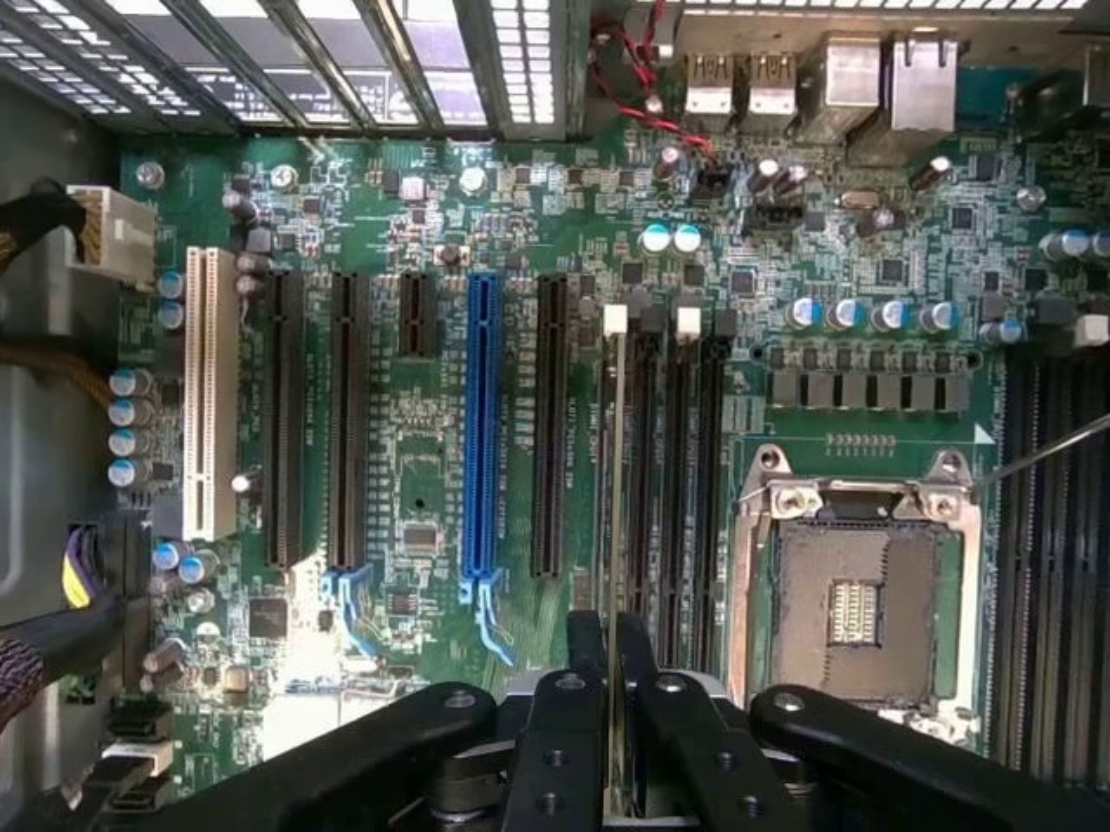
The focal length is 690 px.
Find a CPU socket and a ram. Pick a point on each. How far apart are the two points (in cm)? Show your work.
CPU socket: at (850, 598), depth ~ 21.0 cm
Ram: at (613, 486), depth ~ 19.0 cm
Gap across the image ~ 8.4 cm
Depth gap = 21.0 - 19.0 = 2.0 cm
Straight-line distance = sqrt(gap across the image**2 + depth gap**2) = sqrt(8.4**2 + 2.0**2) = 8.6 cm
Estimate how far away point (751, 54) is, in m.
0.19
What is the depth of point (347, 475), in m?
0.20
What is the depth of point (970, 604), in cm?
20.9
